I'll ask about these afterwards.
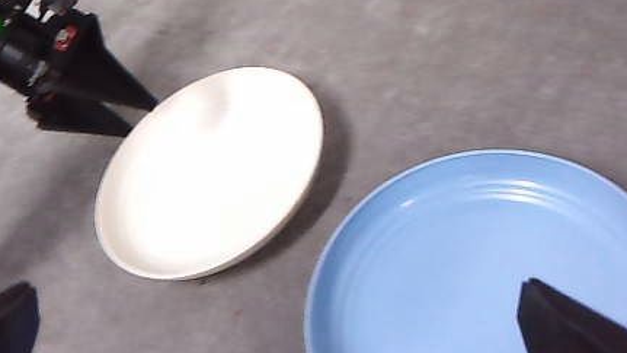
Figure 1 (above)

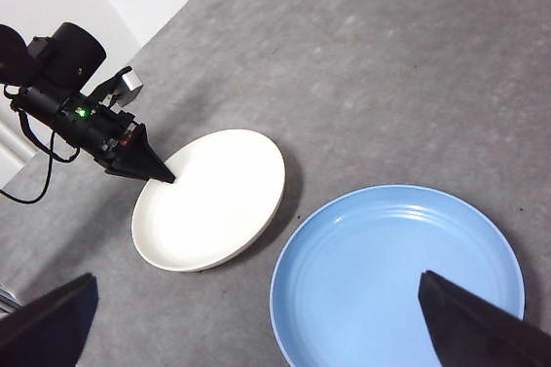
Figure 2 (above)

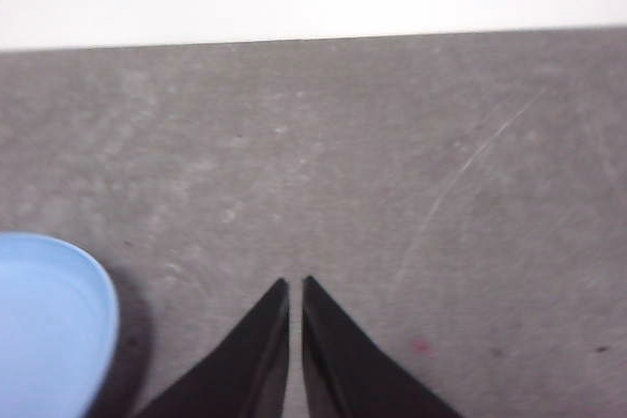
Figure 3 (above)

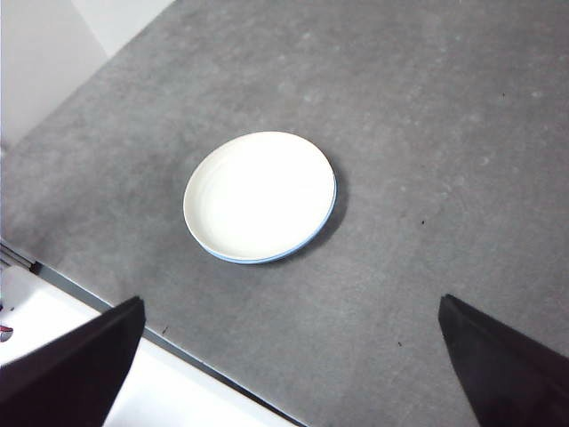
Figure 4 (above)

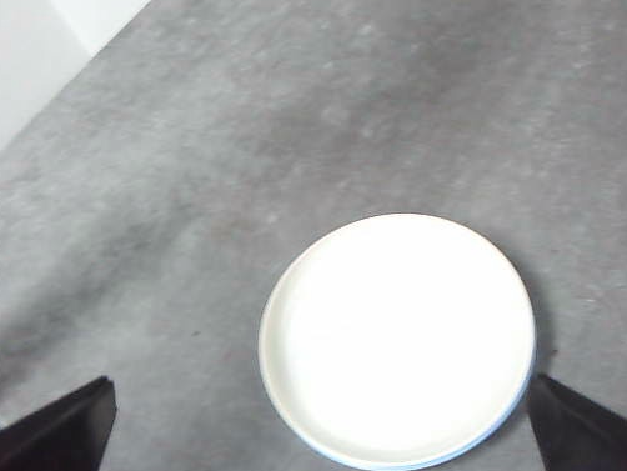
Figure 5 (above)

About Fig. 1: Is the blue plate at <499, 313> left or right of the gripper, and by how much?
Right 12.3 centimeters.

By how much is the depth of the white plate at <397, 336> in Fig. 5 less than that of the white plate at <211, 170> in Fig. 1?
9.5 centimeters.

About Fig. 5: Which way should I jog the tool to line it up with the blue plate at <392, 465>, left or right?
Right.

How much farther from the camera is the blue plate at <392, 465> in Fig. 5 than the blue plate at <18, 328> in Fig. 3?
9.3 centimeters.

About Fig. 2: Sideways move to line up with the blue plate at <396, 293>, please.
Right 11.6 centimeters.

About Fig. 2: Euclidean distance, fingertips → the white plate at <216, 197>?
About 40.1 centimeters.

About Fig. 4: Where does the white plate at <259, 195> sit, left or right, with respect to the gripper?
Left.

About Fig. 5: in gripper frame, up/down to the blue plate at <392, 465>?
Down 19.2 centimeters.

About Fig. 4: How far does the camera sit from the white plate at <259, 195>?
About 54.9 centimeters.

